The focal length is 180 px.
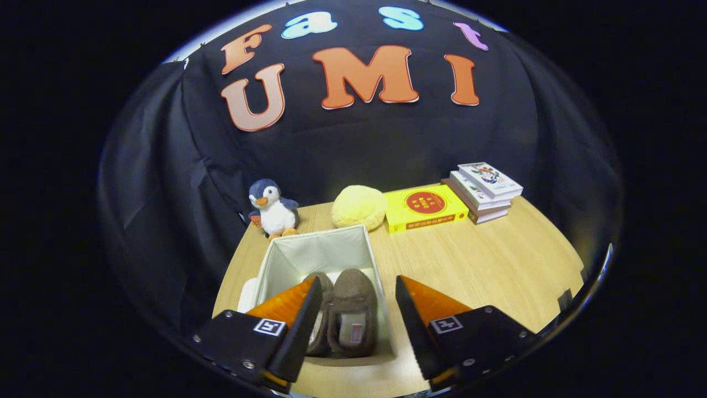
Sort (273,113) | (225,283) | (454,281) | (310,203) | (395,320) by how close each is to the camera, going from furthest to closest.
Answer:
(310,203), (273,113), (225,283), (454,281), (395,320)

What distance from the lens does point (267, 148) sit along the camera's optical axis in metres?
0.64

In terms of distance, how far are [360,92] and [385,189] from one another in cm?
45.9

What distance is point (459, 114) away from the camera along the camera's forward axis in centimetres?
56.0

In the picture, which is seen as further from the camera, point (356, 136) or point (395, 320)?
point (356, 136)

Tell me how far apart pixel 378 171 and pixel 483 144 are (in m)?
0.52

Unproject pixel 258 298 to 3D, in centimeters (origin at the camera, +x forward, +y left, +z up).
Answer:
(21.0, 15.1, -16.1)

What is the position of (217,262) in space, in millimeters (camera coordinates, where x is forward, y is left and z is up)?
(719, 765, -349)

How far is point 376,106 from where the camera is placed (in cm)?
55.1

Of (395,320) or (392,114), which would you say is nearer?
(395,320)

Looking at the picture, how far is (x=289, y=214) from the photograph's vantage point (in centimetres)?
54.9

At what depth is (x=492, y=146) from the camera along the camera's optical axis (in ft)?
2.09

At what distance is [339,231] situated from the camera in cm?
32.8

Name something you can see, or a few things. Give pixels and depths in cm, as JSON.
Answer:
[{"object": "penguin", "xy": [272, 209], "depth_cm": 51.6}, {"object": "open box", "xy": [320, 249], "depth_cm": 35.1}, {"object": "yellow book", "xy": [424, 208], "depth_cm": 52.2}, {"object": "yellow cushion", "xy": [359, 207], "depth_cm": 47.1}, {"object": "table", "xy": [497, 265], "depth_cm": 32.7}]

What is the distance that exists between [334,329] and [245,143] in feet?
2.62

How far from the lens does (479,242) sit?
407 mm

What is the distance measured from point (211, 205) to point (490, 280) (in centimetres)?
113.7

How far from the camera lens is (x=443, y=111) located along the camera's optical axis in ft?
1.83
